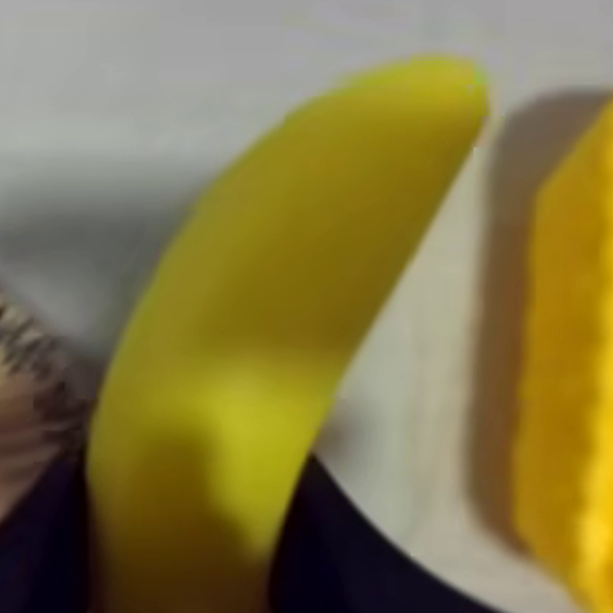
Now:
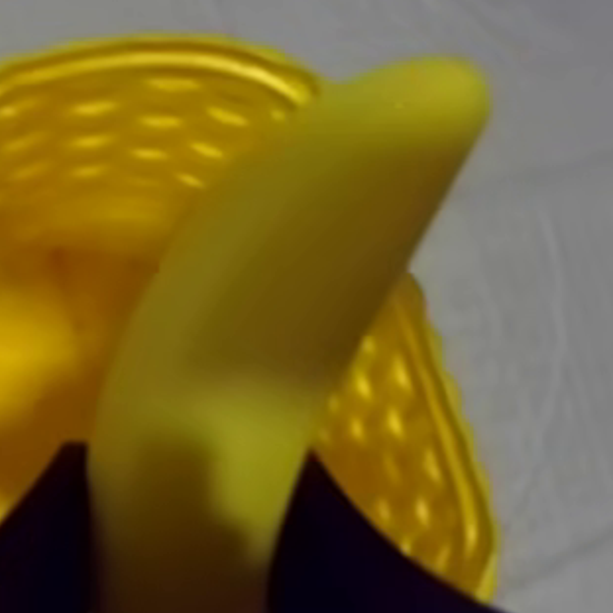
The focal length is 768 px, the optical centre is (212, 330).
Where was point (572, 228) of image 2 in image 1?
out of view
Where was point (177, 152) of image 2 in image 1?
out of view
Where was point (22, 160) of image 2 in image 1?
out of view
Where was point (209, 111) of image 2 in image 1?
out of view
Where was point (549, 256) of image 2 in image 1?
out of view
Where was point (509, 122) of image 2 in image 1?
out of view
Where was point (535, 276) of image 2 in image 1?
out of view
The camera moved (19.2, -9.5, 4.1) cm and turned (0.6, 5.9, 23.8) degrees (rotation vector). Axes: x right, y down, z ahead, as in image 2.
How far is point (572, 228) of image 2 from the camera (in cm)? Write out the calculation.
Match in image 1: out of view, so can't triangulate
Depth ≈ 33.6 cm
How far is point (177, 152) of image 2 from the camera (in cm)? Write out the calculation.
Match in image 1: out of view, so can't triangulate
Depth ≈ 27.4 cm
